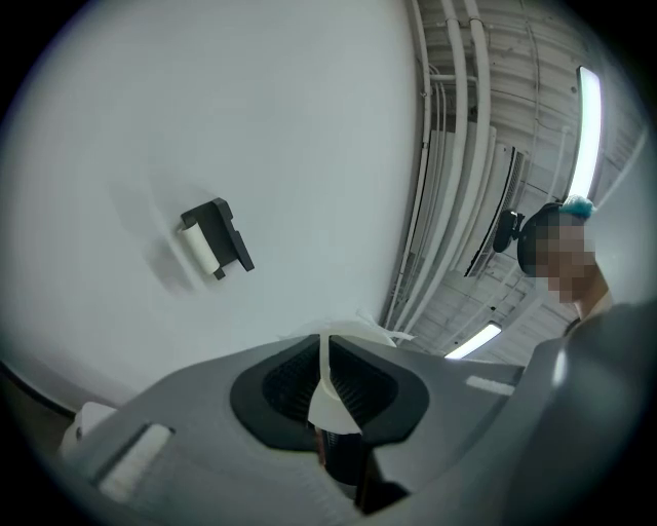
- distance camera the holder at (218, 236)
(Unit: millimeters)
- 361 millimetres.
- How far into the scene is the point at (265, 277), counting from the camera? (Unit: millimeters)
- Depth: 543 millimetres.
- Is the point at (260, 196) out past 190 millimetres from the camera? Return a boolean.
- True
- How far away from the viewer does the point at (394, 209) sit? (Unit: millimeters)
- 1169 millimetres.
